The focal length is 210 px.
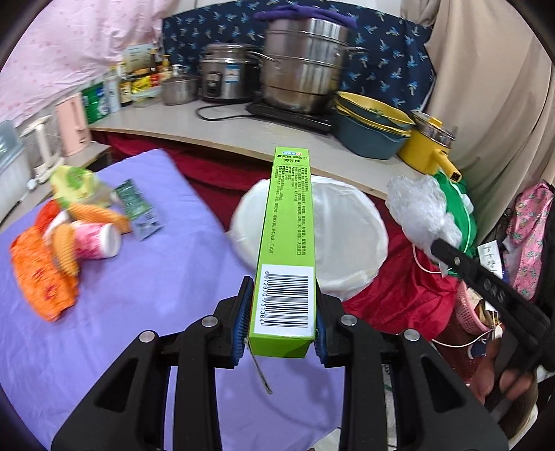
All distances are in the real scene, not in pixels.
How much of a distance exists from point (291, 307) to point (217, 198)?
61.7 cm

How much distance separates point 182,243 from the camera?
308 mm

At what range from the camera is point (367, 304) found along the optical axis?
72.9 cm

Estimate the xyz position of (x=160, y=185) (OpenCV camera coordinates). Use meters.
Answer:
(-0.249, -0.085, 0.398)

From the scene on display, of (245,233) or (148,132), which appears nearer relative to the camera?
(245,233)

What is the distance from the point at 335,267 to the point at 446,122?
0.720 metres

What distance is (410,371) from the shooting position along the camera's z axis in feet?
0.146

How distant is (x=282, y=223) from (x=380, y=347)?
3.08 inches

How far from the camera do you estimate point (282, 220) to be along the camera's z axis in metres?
0.117

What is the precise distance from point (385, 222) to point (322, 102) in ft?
1.371

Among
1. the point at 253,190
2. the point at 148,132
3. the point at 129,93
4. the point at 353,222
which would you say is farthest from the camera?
the point at 129,93

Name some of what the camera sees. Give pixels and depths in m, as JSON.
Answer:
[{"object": "green box", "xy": [286, 243], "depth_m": 0.106}, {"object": "purple cloth", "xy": [104, 312], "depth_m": 0.199}, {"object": "white bin", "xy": [347, 243], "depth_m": 0.441}]

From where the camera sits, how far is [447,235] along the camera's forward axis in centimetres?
15.9

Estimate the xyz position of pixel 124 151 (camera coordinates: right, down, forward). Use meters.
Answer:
(-0.580, -0.277, 0.616)

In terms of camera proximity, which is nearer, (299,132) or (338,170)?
(338,170)

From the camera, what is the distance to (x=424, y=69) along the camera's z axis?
0.501 metres

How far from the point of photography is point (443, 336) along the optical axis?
522 mm

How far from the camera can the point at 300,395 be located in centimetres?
18.5
